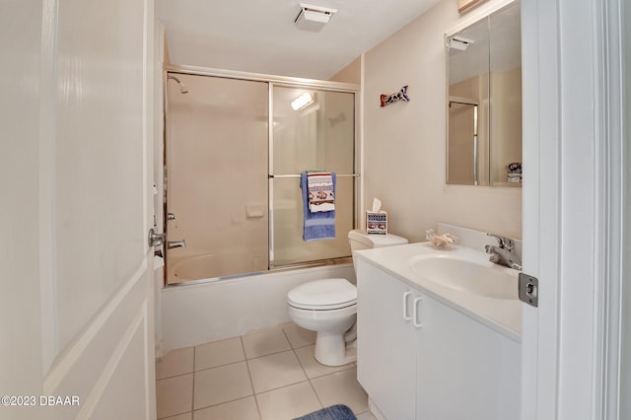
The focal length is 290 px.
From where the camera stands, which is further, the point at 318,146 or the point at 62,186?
the point at 318,146

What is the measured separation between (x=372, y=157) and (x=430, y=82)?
2.61 ft

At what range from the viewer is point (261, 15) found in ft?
6.21

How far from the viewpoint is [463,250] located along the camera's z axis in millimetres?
1479

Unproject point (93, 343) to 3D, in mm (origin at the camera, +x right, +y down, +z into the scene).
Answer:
(-433, 260, 560)

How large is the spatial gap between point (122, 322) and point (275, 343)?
5.12ft

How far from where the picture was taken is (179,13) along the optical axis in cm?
186

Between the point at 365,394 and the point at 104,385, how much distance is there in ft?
4.52

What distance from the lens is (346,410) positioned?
1.46 meters

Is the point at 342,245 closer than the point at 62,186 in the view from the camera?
No

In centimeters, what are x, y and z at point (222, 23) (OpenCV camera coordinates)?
(-65, -129, 199)

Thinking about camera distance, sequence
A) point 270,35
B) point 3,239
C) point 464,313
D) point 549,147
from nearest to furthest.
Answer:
1. point 3,239
2. point 549,147
3. point 464,313
4. point 270,35

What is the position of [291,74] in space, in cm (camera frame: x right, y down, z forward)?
(-25, -141, 299)

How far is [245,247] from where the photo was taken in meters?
2.88

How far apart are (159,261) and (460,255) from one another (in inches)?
52.8

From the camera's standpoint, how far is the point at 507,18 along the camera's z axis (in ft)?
4.40

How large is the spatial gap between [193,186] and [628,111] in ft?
9.18

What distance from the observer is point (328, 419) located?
4.61 ft

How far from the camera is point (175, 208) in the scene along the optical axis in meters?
2.61

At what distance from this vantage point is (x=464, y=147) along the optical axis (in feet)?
5.10

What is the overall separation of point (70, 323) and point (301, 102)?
2404 mm

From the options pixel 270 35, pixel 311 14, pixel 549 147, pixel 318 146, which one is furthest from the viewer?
pixel 318 146

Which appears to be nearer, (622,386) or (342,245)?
(622,386)
